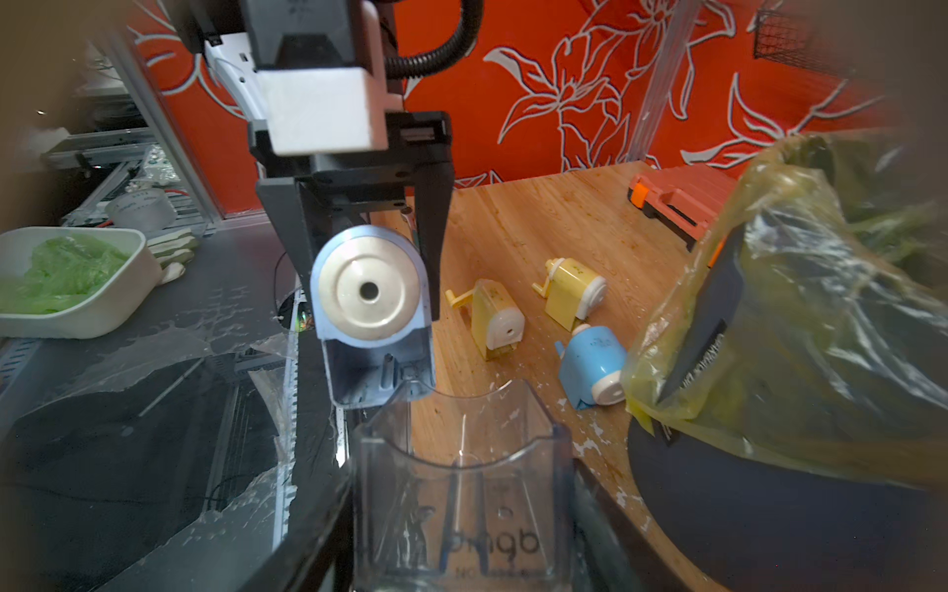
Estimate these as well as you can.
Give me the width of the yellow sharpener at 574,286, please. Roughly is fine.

About 7 cm across.

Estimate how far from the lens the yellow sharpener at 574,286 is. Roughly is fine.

43 cm.

